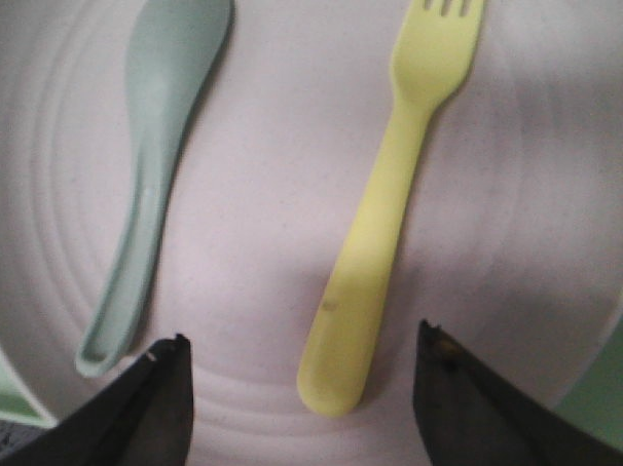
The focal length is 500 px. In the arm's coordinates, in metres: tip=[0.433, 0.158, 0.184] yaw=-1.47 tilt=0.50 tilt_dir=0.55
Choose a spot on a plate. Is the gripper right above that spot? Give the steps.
Plate: pixel (512, 240)
Spot straight below the gripper: (336, 346)
Offset right in the picture: about 0.056 m
Offset up in the picture: about 0.033 m
Picture right, in the arm's axes = (cos(yaw), sin(yaw)) = (cos(-1.47), sin(-1.47)) = (0.101, -0.995)
Picture up, in the arm's axes = (-sin(yaw), cos(yaw)) = (0.995, 0.101)
Move = offset right * picture right + offset up * picture up = 0.056 * (0.101, -0.995) + 0.033 * (0.995, 0.101) = (0.038, -0.052) m
Target = tip + move = (0.433, 0.158) + (0.038, -0.052) = (0.471, 0.106) m
Distance to move = sqrt(0.038^2 + (-0.052)^2) = 0.064 m
Lined up (within 0.02 m)? 0.064 >= 0.02, so no
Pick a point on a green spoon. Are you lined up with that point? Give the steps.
Green spoon: pixel (178, 36)
Spot straight below the gripper: (336, 346)
Offset right in the picture: about -0.049 m
Offset up in the picture: about 0.104 m
Picture right, in the arm's axes = (cos(yaw), sin(yaw)) = (cos(-1.47), sin(-1.47)) = (0.101, -0.995)
Picture up, in the arm's axes = (-sin(yaw), cos(yaw)) = (0.995, 0.101)
Move = offset right * picture right + offset up * picture up = -0.049 * (0.101, -0.995) + 0.104 * (0.995, 0.101) = (0.099, 0.059) m
Target = tip + move = (0.433, 0.158) + (0.099, 0.059) = (0.532, 0.217) m
Distance to move = sqrt(0.099^2 + 0.059^2) = 0.115 m
Lined up (within 0.02 m)? 0.115 >= 0.02, so no
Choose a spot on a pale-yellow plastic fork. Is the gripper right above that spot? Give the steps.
Pale-yellow plastic fork: pixel (436, 41)
Spot straight below the gripper: (336, 346)
Offset right in the picture: about 0.035 m
Offset up in the picture: about 0.098 m
Picture right, in the arm's axes = (cos(yaw), sin(yaw)) = (cos(-1.47), sin(-1.47)) = (0.101, -0.995)
Picture up, in the arm's axes = (-sin(yaw), cos(yaw)) = (0.995, 0.101)
Move = offset right * picture right + offset up * picture up = 0.035 * (0.101, -0.995) + 0.098 * (0.995, 0.101) = (0.101, -0.025) m
Target = tip + move = (0.433, 0.158) + (0.101, -0.025) = (0.534, 0.133) m
Distance to move = sqrt(0.101^2 + (-0.025)^2) = 0.104 m
Lined up (within 0.02 m)? 0.104 >= 0.02, so no
